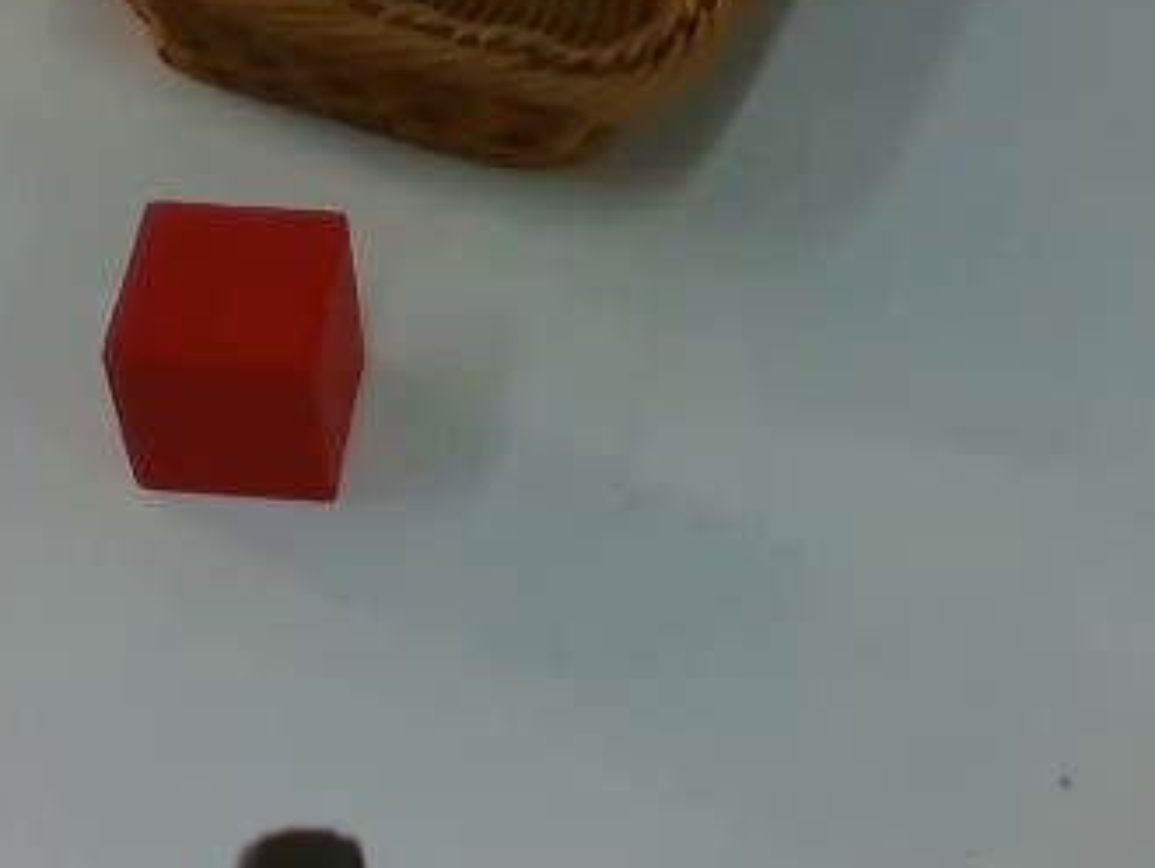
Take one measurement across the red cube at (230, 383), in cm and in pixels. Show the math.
True size: about 6.6 cm
Opposite edges: (223, 495), (243, 209)
Size in pixels = sqrt((243 - 223)^2 + (495 - 209)^2) = 287 px
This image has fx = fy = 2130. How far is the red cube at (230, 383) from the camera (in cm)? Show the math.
Depth = focal length * true size / size in pixels = 2130 * 6.6 / 287 = 49.0 cm
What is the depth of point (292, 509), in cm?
49.0
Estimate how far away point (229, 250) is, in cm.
47.4
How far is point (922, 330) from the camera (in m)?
0.518
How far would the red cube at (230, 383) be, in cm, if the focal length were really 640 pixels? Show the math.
Depth = focal length * true size / size in pixels = 640 * 6.6 / 287 = 14.7 cm
